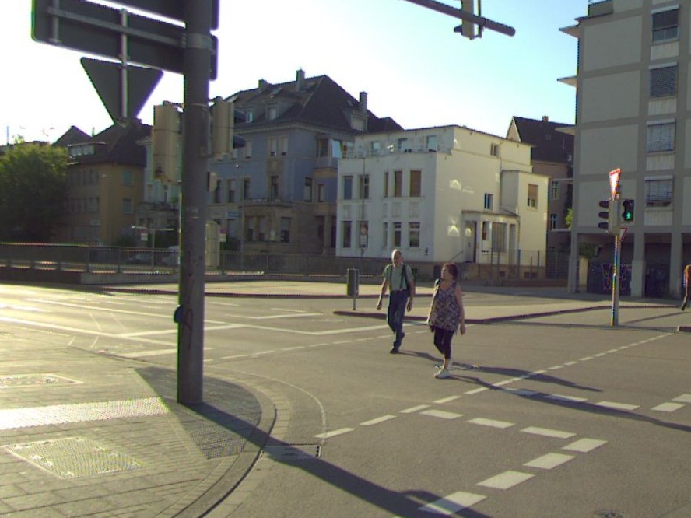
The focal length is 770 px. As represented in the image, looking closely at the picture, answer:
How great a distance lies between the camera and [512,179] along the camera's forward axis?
60.7 metres

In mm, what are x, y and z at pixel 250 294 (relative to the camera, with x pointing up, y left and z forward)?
(-1247, 3344, 29380)

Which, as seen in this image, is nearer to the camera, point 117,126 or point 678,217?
point 117,126

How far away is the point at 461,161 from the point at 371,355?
4668cm

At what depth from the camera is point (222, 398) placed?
8999 mm

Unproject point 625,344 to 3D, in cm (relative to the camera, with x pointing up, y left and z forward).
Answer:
(-159, -542, 1432)

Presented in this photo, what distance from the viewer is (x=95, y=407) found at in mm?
8359

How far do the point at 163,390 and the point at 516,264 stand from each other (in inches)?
2092

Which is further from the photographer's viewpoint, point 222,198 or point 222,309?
point 222,198

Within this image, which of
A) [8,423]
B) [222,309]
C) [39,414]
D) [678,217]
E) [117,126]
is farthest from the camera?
[678,217]

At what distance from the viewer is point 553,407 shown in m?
8.24

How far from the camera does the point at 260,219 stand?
2801 inches

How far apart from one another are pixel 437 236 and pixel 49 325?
40.3 meters

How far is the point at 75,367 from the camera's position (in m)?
11.5

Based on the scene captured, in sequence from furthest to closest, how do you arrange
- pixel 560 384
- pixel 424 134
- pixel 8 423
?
1. pixel 424 134
2. pixel 560 384
3. pixel 8 423

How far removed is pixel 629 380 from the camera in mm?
9854

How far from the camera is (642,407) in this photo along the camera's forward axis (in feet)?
26.3

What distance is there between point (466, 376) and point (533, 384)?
1.12 meters

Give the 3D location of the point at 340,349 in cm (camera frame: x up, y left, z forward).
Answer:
(-153, 6, 1378)

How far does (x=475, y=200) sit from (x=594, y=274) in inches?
572

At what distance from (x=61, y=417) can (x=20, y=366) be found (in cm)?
383

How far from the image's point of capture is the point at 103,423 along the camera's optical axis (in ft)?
24.7

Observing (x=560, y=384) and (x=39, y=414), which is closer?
(x=39, y=414)
